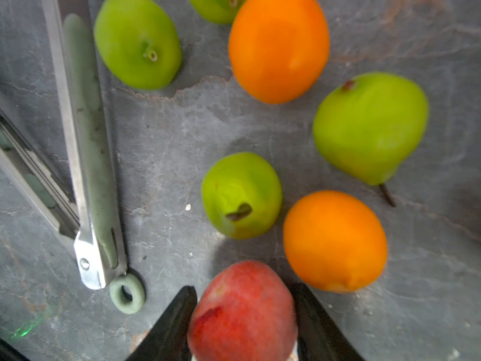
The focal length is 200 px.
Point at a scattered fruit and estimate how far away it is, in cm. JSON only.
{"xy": [278, 47], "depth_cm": 5.9}
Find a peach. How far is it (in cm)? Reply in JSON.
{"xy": [242, 322], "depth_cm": 6.8}
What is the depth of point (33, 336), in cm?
16.4
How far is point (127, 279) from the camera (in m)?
0.119
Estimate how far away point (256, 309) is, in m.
0.071
